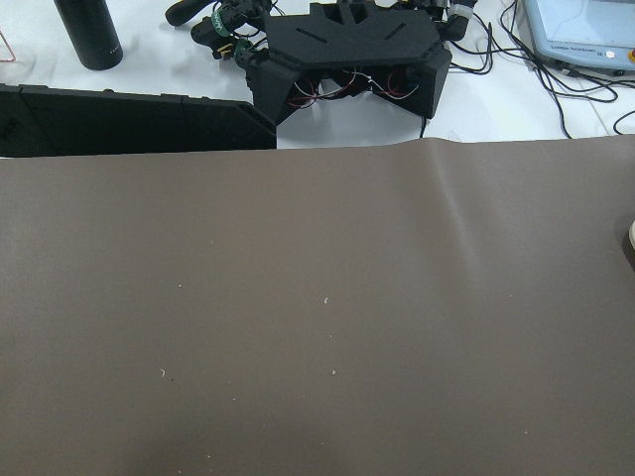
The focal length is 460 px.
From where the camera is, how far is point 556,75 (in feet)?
2.687

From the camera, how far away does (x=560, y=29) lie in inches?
33.05

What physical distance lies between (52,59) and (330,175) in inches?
22.00

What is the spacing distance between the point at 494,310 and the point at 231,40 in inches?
23.09

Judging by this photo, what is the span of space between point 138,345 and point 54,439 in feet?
0.321

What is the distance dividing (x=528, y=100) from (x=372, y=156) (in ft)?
1.285

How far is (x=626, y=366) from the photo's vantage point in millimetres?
441

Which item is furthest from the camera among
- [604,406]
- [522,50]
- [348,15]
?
[522,50]

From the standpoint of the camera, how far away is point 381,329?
447mm

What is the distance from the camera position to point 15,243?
0.475 m

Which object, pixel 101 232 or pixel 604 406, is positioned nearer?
pixel 604 406

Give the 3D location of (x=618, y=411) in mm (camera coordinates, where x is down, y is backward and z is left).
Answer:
(156, -419, -274)

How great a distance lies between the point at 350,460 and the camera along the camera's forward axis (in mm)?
386

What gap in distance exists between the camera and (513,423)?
0.408 metres

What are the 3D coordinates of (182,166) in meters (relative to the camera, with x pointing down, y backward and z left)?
(-0.087, -0.537, 0.158)

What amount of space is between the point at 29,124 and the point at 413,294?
1.633ft

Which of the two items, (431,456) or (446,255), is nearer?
(431,456)

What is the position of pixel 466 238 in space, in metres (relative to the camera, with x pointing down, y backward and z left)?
(-0.002, -0.506, -0.163)

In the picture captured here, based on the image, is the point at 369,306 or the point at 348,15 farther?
the point at 348,15

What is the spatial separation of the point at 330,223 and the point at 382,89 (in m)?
0.316

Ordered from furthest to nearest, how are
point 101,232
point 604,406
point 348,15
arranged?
point 348,15, point 101,232, point 604,406

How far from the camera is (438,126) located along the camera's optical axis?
0.740 m

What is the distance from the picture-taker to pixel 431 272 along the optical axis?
483mm
